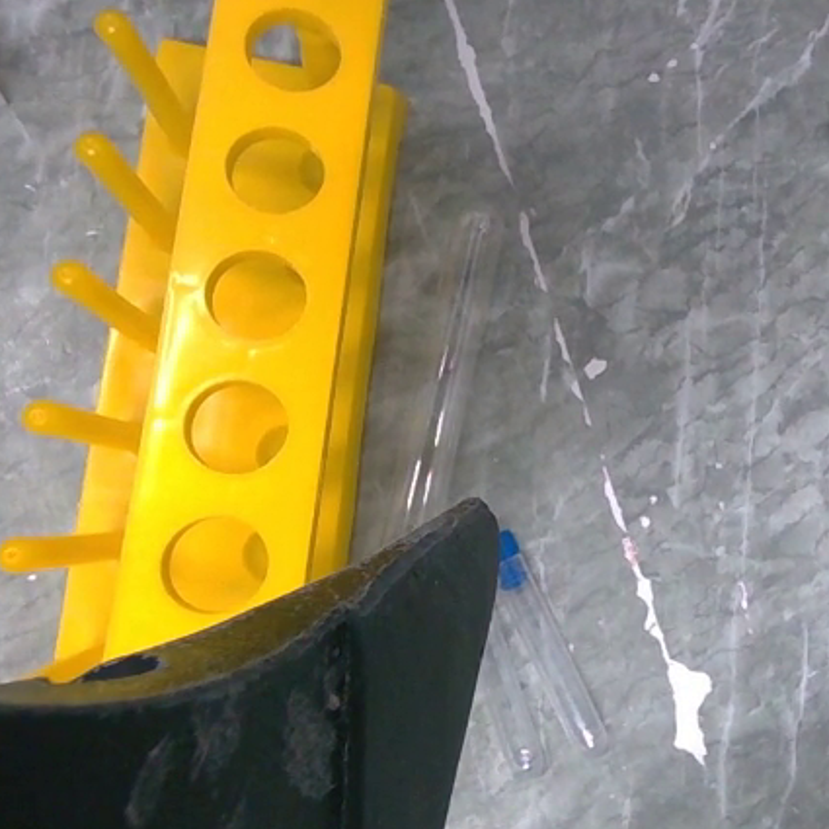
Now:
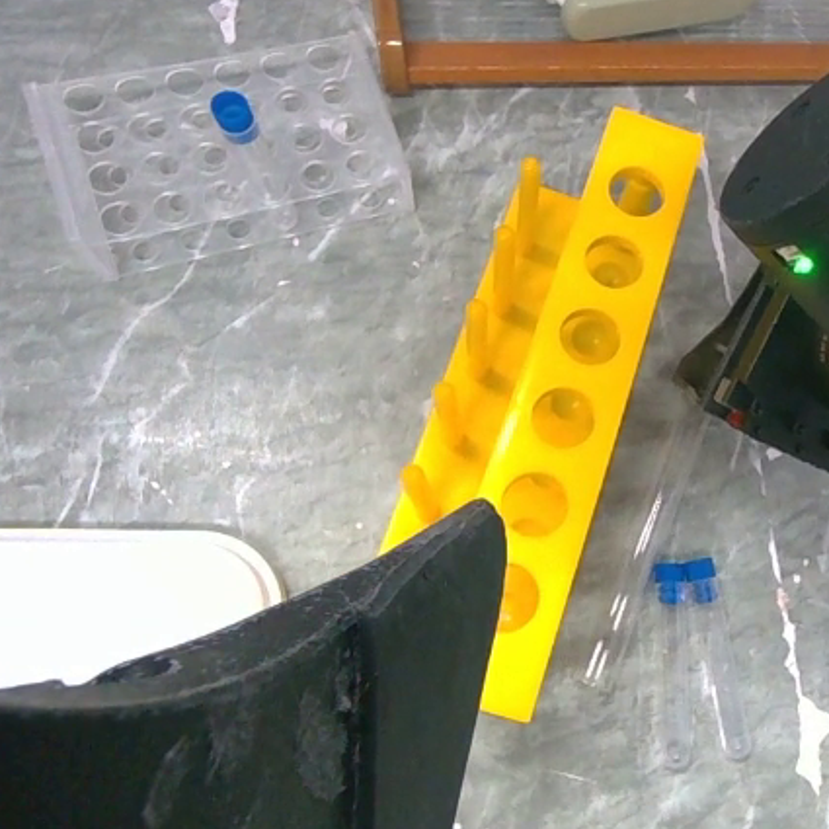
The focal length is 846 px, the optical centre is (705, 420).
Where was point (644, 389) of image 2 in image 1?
[407, 313]
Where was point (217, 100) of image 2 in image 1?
out of view
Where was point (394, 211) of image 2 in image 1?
out of view
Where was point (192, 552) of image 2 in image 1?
out of view
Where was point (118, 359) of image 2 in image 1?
out of view
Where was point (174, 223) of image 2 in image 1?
out of view
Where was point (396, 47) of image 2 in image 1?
out of view
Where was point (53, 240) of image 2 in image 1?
out of view
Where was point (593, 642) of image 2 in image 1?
hidden
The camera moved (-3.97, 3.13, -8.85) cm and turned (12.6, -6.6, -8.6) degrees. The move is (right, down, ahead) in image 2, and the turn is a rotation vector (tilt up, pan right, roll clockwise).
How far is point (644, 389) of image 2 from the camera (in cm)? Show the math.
In image 1: (407, 313)
Lens distortion: small
Without the rotation = (407, 313) rotated by (-12.6, 6.6, 8.6) degrees = (519, 465)
Parallax in x = 519 − 644 = -125 px
Pixels from centre = 519 − 705 = -186 px
Depth = (focal length × move right − pixels from centre × move ahead) ÷ parallax = (846 × (-3.97) − (-186) × (-8.85)) ÷ (-125) = (-3358.62 − 1646.1) ÷ (-125) = -5004.72 ÷ (-125) = 40.0 cm
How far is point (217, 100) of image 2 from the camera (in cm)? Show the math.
In image 1: out of view, so can't triangulate
Estimated depth ≈ 30.2 cm
